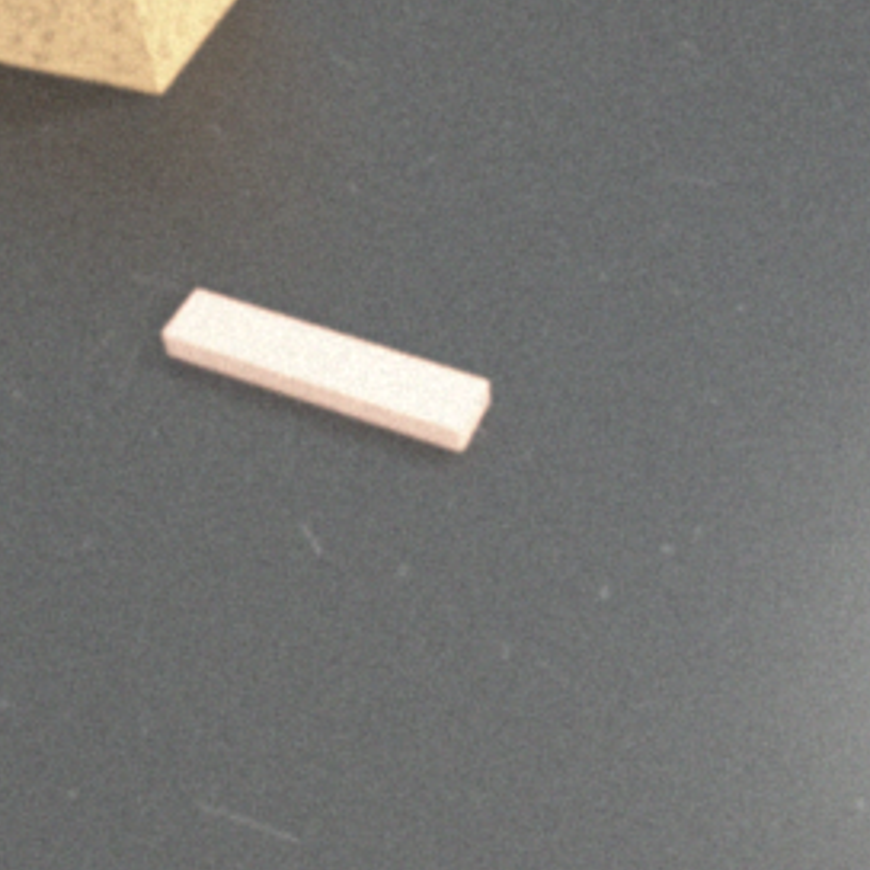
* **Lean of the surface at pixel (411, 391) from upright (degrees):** 90
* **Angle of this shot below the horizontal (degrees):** 52
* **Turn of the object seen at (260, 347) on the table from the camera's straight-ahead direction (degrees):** 63
